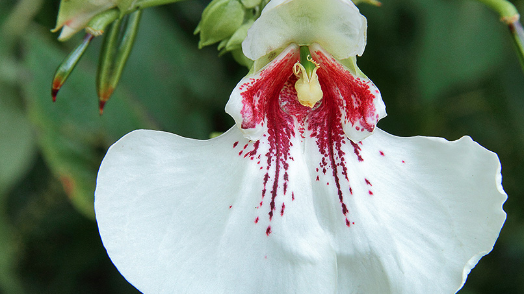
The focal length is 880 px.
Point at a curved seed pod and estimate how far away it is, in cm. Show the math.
Location: (115, 56)
Edges: (99, 113), (134, 12)
Span in the image = √((134 - 99)² + (113 - 12)²) = 107 px
Real span ≈ 1.1 cm
Depth = focal length · real span / span in the image = 880 · 1.1 / 107 = 9.0 cm
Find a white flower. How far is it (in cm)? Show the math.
Location: (300, 194)
Edges: (98, 207), (498, 178)
Span in the image = √((498 - 98)² + (207 - 178)²) = 401 px
Real span ≈ 4.1 cm
Depth = focal length · real span / span in the image = 880 · 4.1 / 401 = 9.0 cm
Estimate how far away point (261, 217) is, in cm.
8.9
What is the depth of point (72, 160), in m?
0.127
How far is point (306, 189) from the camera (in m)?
0.092
